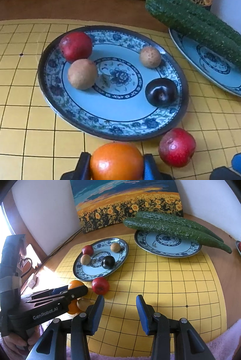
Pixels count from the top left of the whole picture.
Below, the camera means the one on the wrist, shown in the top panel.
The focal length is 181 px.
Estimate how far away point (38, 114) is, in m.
0.141
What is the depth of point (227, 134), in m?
0.177
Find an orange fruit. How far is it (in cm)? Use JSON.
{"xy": [117, 166], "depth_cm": 10.1}
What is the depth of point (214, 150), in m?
0.161
